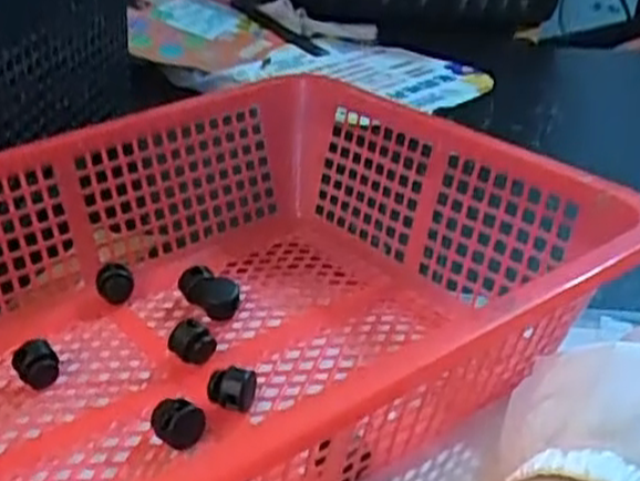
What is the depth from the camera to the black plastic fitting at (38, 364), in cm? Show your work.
Opposite edges: (22, 344), (51, 385)
Real span across the view ≈ 2.0 cm
Span in the image = √((51 - 22)² + (385 - 344)²) = 50 px
Focal length ≈ 830 px
Distance = focal length × real span / span in the image = 830 × 2.0 / 50 = 33.2 cm
